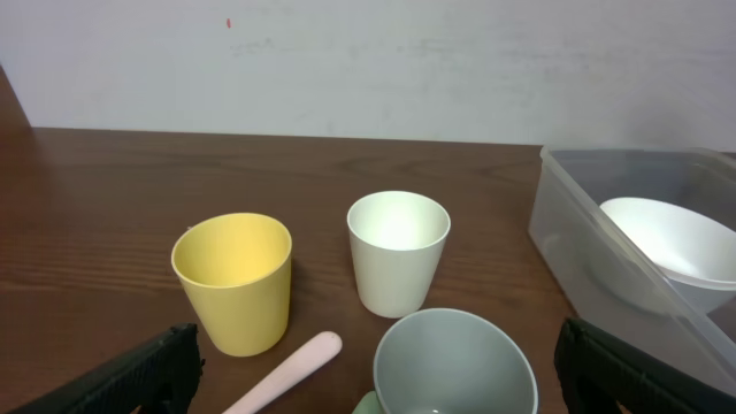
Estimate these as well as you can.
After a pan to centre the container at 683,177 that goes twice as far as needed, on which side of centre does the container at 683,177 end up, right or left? left
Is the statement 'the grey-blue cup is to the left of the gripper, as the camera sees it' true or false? false
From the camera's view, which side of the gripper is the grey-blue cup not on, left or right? left
